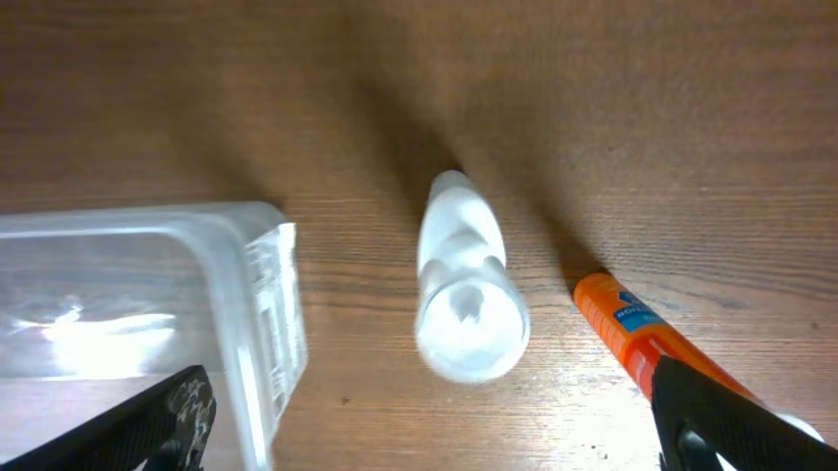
(1) As the picture shows it, must the orange tube be moved right or left so that it lines up with the unmoving gripper?
Solution: left
(2) If the robot picked up the orange tube, which horizontal direction would it need to carry it to reach the white squeeze bottle?
Solution: left
